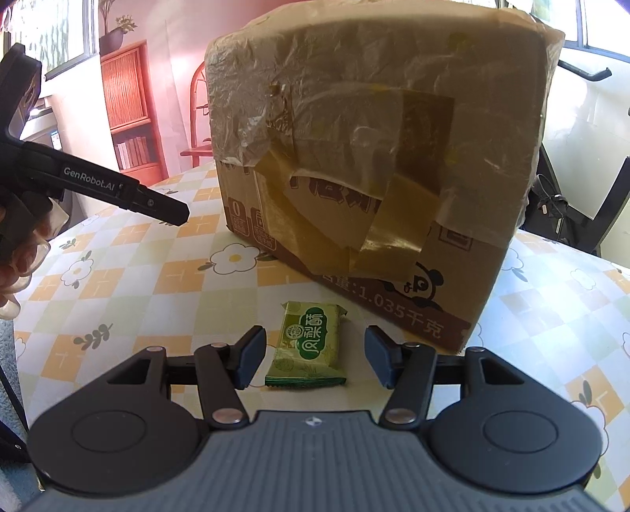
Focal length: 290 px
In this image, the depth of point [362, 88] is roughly 14.2 centimeters.
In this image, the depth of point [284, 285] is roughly 27.0 centimeters.
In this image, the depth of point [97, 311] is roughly 24.1 centimeters.
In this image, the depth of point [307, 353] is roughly 19.1 centimeters.
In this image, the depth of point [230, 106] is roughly 22.4 centimeters.
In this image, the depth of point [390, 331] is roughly 21.6 centimeters.
